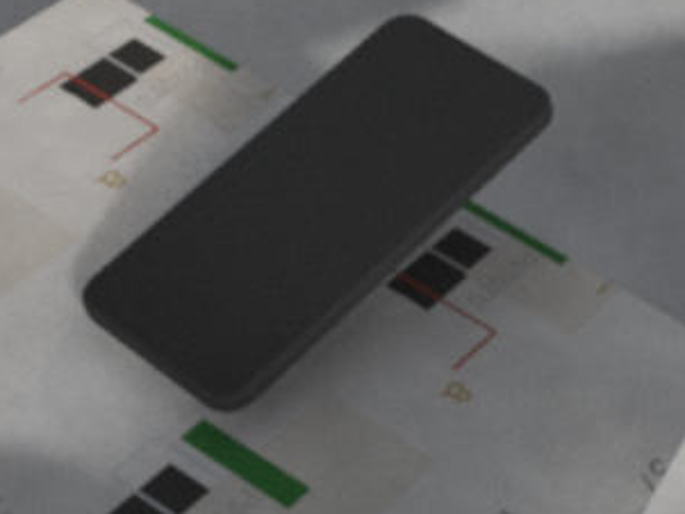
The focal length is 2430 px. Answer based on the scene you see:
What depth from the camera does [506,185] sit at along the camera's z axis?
969 millimetres

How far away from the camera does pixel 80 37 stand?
889 mm

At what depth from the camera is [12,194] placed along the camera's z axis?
32.46 inches

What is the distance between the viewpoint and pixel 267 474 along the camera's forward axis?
0.74 metres

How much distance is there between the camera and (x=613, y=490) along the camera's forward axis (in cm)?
75.1

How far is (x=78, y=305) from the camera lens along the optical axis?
789mm

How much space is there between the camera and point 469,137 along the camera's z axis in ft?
2.59
